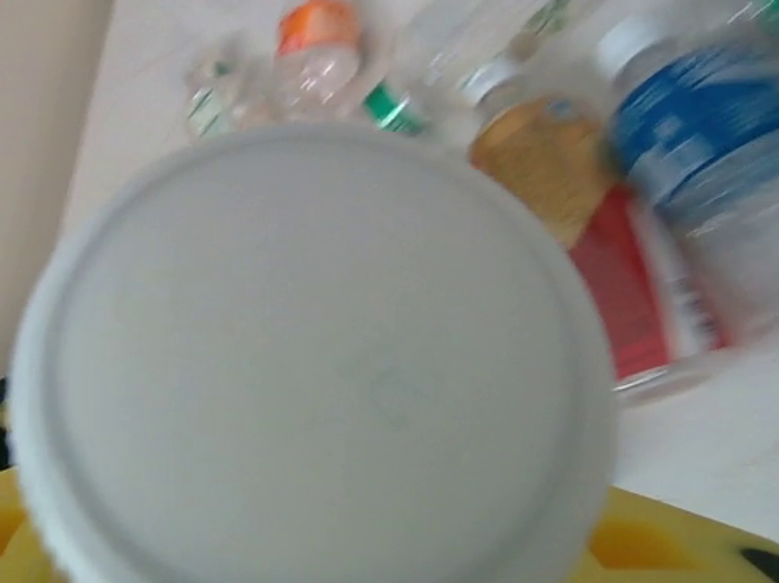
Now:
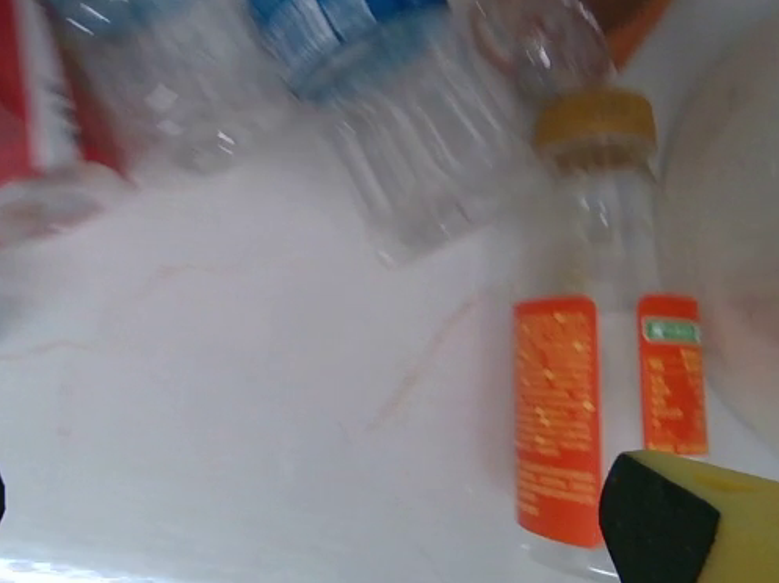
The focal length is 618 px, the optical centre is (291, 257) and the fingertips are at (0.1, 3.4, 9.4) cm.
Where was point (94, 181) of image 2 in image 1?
[710, 358]
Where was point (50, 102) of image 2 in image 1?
[681, 301]
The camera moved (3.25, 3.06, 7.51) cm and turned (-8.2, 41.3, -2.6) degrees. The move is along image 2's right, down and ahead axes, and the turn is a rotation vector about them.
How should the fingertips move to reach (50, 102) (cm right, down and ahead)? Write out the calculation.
Same point in image 1: (681, 301)
Lens distortion: small
Without the rotation = (681, 301) rotated by (8.2, -41.3, 2.6) degrees = (192, 214)
Shift in x = 192 - 50 = 142 px
Pixels from centre = 192 - 291 = -99 px
Depth = (focal length · move right - pixels from centre · move ahead) / shift = (618 · 3.25 - (-99) · 7.51) / 142 = (2008.5 - (-743.49)) / 142 = 2751.99 / 142 = 19.4 cm
Right of the camera = (x - centre x) · depth / focal length = (50 - 291) · 19.4 / 618 = -7.6 cm
Down from the camera = (y - centre y) · depth / focal length = (102 - 257) · 19.4 / 618 = -4.9 cm
Offset = (right, down, depth) - fingertips = (-7.6, -4.9, 19.4) - (0.1, 3.4, 9.4) = (-7.7, -8.3, 10.0) cm
If I closed now, would that point be between the fingertips? no
